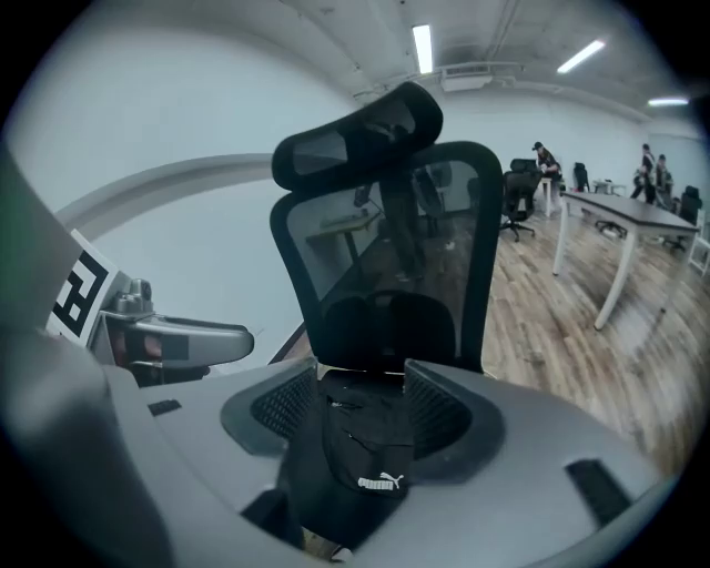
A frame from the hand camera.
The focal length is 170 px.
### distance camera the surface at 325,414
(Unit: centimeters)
It's roughly 36.2 cm from the lens.

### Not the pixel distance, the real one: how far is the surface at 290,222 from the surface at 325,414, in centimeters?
~50.5 cm

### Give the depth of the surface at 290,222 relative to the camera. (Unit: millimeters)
393 mm from the camera.

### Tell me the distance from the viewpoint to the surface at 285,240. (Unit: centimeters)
40.4 cm.

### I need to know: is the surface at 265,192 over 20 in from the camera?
Yep

